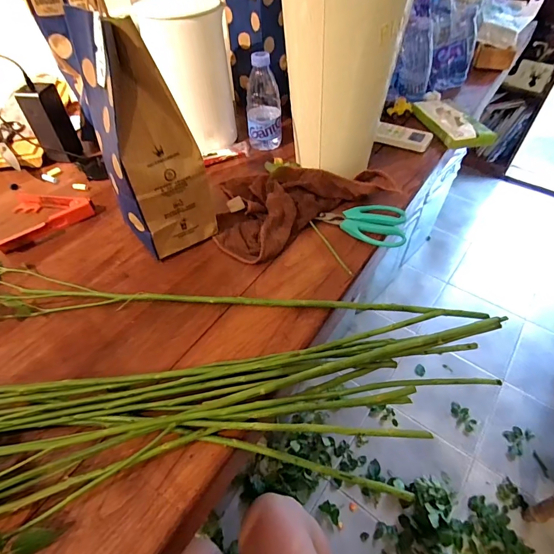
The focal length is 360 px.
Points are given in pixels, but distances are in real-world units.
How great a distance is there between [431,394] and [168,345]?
3.198ft

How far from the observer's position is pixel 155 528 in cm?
29.9

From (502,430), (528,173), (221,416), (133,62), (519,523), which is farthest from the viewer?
(528,173)

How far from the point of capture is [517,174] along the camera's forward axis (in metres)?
2.10

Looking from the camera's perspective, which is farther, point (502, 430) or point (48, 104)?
point (502, 430)

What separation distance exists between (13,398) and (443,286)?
1470 mm

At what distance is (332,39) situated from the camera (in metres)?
0.46

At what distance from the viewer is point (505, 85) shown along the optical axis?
65.77 inches

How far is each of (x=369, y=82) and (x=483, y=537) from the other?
1.05 meters

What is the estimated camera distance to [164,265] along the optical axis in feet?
1.66

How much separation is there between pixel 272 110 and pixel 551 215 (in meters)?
1.68

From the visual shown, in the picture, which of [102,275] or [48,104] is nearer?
[102,275]

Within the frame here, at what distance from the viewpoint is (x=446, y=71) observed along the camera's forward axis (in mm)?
853

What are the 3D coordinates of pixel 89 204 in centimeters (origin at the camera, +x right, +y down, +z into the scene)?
(-29.6, -11.5, 56.6)

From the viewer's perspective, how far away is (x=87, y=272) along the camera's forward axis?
49.7 cm

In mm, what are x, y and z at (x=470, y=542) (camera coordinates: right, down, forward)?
(470, 645, 878)

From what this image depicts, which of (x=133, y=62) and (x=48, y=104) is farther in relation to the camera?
(x=48, y=104)

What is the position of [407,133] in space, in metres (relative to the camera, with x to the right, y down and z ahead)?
(0.255, -0.280, 0.704)

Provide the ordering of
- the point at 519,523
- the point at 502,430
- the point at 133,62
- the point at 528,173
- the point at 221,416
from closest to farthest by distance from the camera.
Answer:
the point at 221,416 < the point at 133,62 < the point at 519,523 < the point at 502,430 < the point at 528,173

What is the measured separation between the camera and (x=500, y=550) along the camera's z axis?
2.863 ft

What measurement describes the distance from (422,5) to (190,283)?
31.94 inches

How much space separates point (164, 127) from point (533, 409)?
1285 mm

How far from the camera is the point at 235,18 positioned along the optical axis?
0.71 meters
